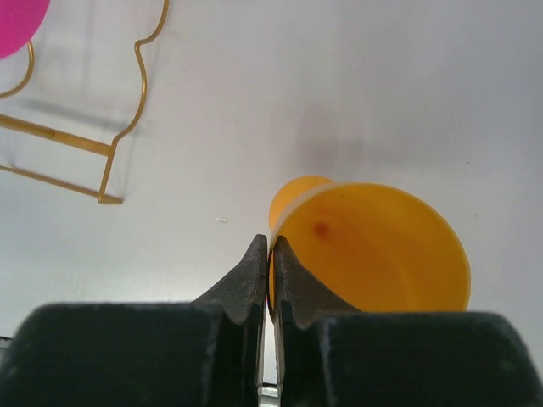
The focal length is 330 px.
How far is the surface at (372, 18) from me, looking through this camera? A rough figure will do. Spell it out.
fourteen inches
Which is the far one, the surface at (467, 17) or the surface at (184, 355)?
the surface at (467, 17)
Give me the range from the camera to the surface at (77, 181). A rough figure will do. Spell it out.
sixteen inches
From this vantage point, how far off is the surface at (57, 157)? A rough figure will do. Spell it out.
sixteen inches
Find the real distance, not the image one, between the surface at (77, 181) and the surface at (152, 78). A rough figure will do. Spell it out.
six inches
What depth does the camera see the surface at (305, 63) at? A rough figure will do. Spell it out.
fourteen inches
